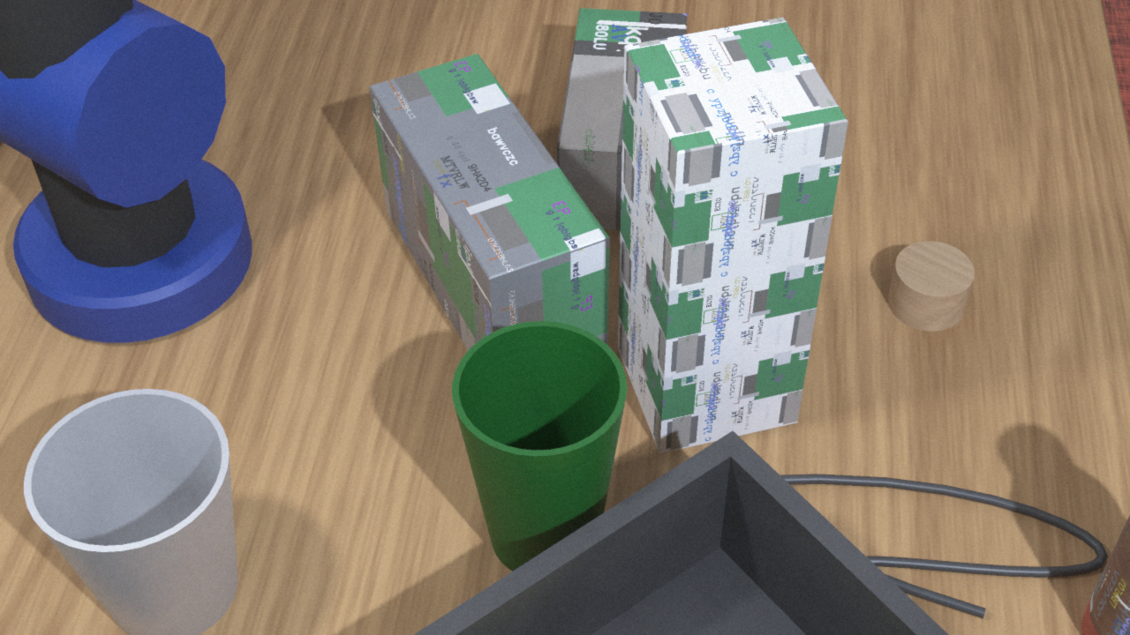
The cylinder at (930, 286) lies at roughly 0.788 m from the camera.
Seen from the camera, the box at (486, 205) lies at a depth of 0.737 m.
From the viewpoint of this photo, the cup at (538, 411) is 0.694 m away.
The distance between the lens and the surface at (459, 62) is 0.813 m.
Checking the surface at (774, 330) against the surface at (402, 240), the one with less depth is the surface at (774, 330).
The distance from the camera to the surface at (372, 13) comes out to 1.001 m.
Measured from the camera, the surface at (40, 427) is 0.766 m away.
The depth of the surface at (669, 64) is 0.638 m.
